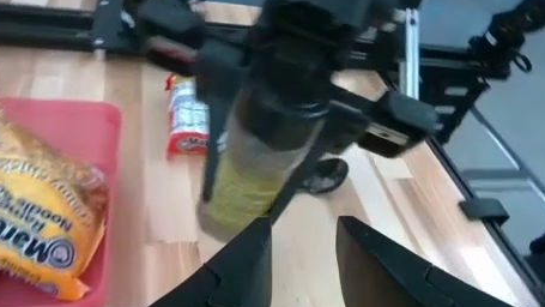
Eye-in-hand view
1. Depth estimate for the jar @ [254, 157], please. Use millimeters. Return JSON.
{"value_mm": 185}
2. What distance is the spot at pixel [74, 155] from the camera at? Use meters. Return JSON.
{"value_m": 0.344}
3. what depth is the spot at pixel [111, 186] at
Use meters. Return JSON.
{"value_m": 0.316}
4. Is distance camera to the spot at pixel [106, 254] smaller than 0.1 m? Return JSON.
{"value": false}
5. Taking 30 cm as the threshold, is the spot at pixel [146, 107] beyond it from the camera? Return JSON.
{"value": true}
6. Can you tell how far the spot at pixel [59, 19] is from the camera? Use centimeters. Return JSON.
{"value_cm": 50.9}
